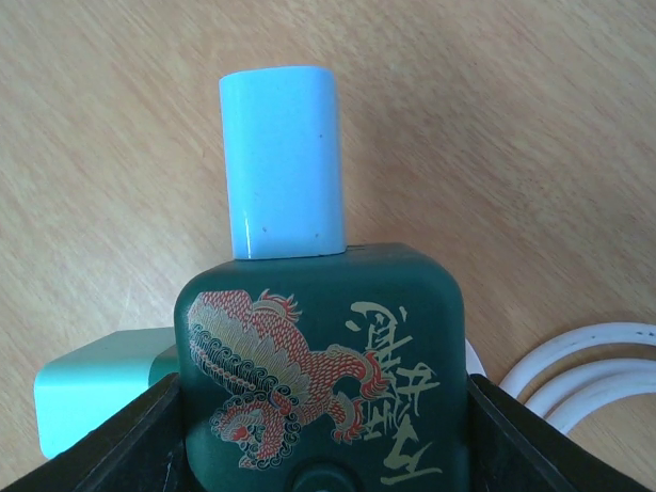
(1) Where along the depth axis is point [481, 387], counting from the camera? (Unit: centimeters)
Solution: 8.5 cm
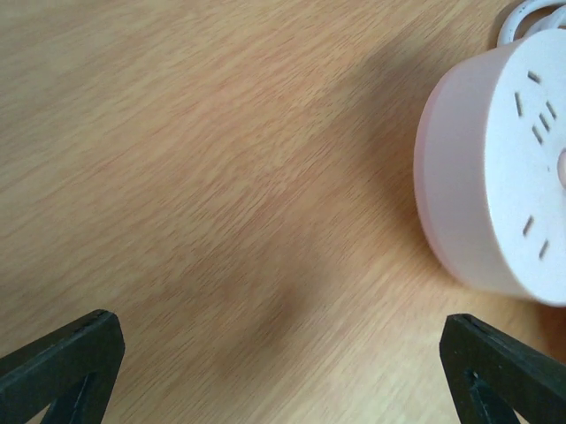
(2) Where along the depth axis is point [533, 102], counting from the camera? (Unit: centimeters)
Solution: 11.6 cm
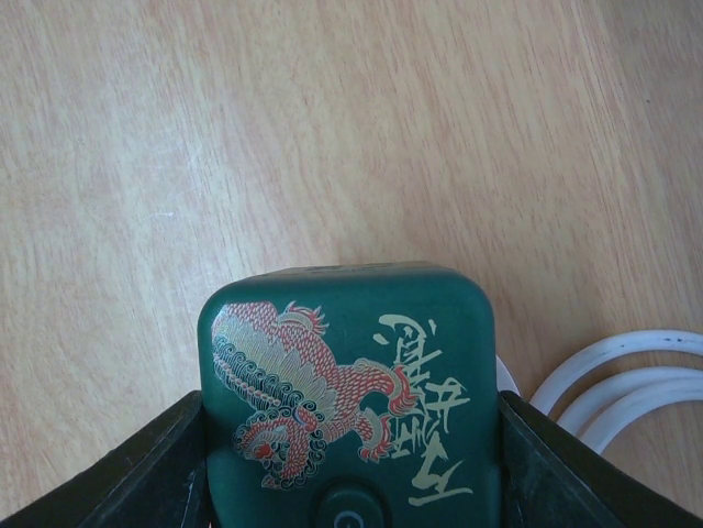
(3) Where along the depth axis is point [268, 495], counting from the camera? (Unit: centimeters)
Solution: 7.9 cm
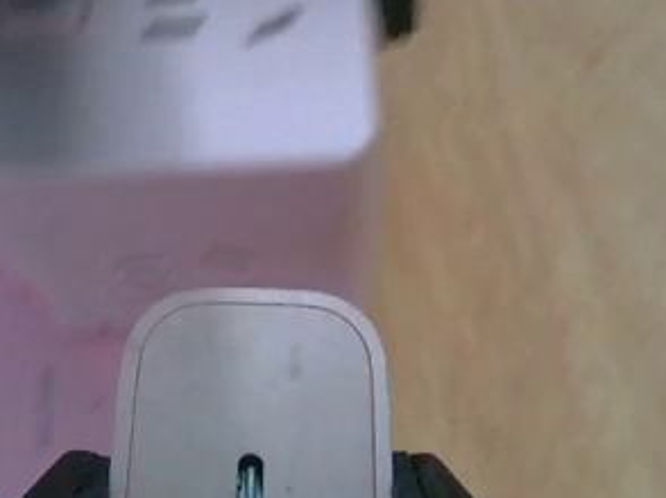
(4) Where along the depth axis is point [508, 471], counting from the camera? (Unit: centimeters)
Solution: 17.8 cm
